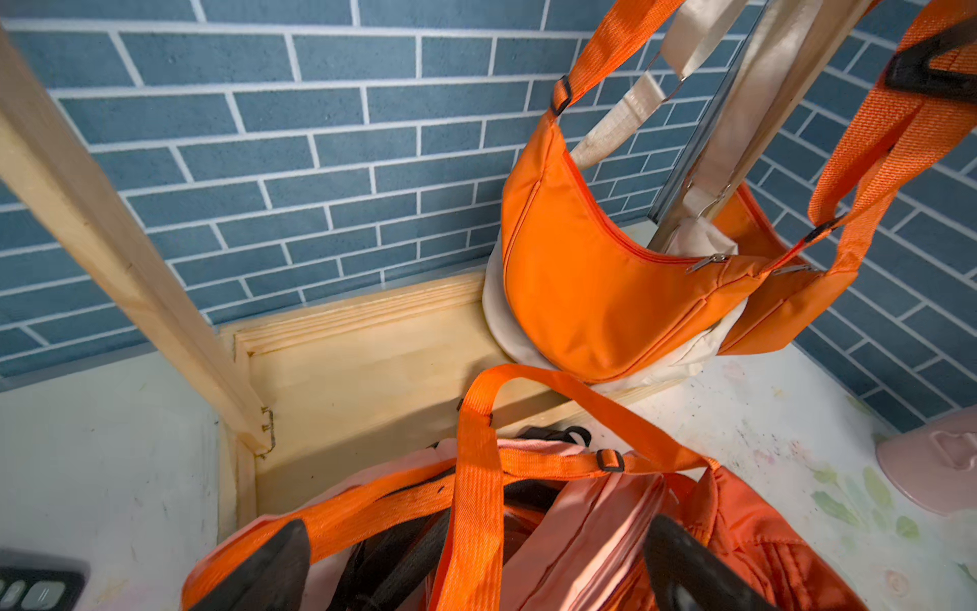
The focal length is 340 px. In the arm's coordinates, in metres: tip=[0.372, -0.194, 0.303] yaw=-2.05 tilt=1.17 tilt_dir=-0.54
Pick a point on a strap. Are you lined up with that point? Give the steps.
Strap: at (469, 569)
Where the gripper would land if lowered vertically: (442, 581)
Error right in the picture ≈ 0.016 m
Error up in the picture ≈ 0.005 m
Picture right, in the arm's axes = (cos(yaw), sin(yaw)) = (cos(-2.05), sin(-2.05)) = (-0.461, -0.887)
Picture up, in the arm's axes = (-sin(yaw), cos(yaw)) = (0.887, -0.461)
Move = error right * picture right + error up * picture up = 0.016 * (-0.461, -0.887) + 0.005 * (0.887, -0.461) = (-0.003, -0.016) m
New position = tip + move = (0.372, -0.194) + (-0.003, -0.016) = (0.369, -0.210) m
Length of the move = sqrt((-0.003)^2 + (-0.016)^2) = 0.016 m
Lined up (within 0.02 m)? 0.016 < 0.02, so yes
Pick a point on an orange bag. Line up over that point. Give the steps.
Orange bag: at (717, 507)
Where the gripper would land if lowered vertically: (442, 581)
Error right in the picture ≈ 0.182 m
Error up in the picture ≈ 0.037 m
Picture right, in the arm's axes = (cos(yaw), sin(yaw)) = (cos(-2.05), sin(-2.05)) = (-0.461, -0.887)
Picture up, in the arm's axes = (-sin(yaw), cos(yaw)) = (0.887, -0.461)
Move = error right * picture right + error up * picture up = 0.182 * (-0.461, -0.887) + 0.037 * (0.887, -0.461) = (-0.051, -0.178) m
New position = tip + move = (0.372, -0.194) + (-0.051, -0.178) = (0.321, -0.372) m
Length of the move = sqrt((-0.051)^2 + (-0.178)^2) = 0.185 m
Lined up before the move (within 0.02 m)? 0.185 >= 0.02, so no
